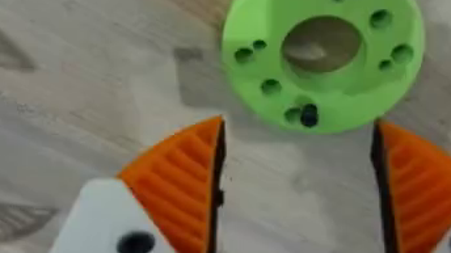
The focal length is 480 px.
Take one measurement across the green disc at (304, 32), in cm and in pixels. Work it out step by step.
True span ≈ 8.8 cm
Edge pixels: (230, 8), (418, 70)
Apparent span = √((418 − 230)² + (70 − 8)²) = 198 px
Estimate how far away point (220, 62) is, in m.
0.232
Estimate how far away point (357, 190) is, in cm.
28.4
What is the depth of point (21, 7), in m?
0.213
